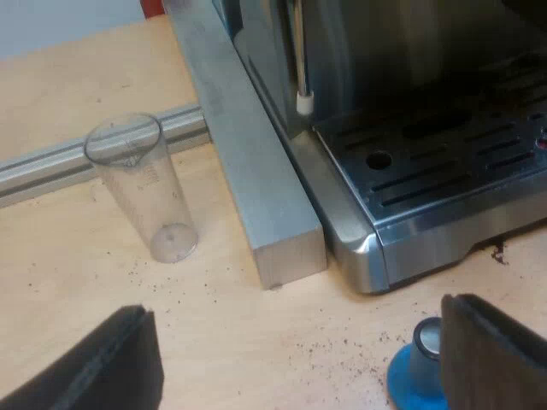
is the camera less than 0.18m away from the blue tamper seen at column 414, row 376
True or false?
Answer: false
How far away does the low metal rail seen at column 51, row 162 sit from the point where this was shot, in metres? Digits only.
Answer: 0.489
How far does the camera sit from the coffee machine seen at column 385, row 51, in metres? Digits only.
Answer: 0.386
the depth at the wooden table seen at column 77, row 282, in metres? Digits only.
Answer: 0.419
